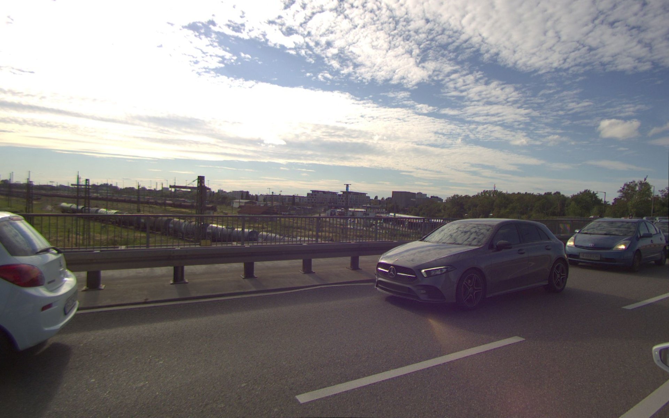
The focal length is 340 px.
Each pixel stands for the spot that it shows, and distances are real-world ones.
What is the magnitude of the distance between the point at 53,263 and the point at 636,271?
12463 mm

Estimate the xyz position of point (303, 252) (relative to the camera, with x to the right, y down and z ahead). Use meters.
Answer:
(-0.73, 0.85, 7.38)

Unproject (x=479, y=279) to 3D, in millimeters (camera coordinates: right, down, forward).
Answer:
(2336, 1068, 5636)

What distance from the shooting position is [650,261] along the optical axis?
11.4 meters

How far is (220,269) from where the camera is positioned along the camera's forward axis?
732 cm

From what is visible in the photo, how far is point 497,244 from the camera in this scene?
6.01 m

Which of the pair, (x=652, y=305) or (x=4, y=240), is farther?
(x=652, y=305)

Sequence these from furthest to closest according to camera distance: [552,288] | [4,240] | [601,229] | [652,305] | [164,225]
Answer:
[601,229]
[164,225]
[552,288]
[652,305]
[4,240]

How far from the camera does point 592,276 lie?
8292 mm

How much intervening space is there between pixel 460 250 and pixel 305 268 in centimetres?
352

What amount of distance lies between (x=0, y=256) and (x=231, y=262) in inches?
201

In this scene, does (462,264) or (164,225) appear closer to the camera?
(462,264)

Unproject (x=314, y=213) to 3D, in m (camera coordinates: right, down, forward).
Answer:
(-0.72, 0.07, 10.75)

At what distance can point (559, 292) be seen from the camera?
6.66 m

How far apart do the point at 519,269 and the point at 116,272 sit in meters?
7.59

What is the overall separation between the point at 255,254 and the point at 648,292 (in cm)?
780

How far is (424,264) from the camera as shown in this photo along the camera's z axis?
534cm

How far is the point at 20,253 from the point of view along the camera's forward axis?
3.09 metres

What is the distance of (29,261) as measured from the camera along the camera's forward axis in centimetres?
314

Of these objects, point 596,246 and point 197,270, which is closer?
point 197,270

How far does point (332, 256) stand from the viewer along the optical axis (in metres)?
9.30

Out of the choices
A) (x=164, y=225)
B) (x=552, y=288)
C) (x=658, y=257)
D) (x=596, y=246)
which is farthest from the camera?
(x=658, y=257)

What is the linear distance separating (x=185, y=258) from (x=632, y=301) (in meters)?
7.91
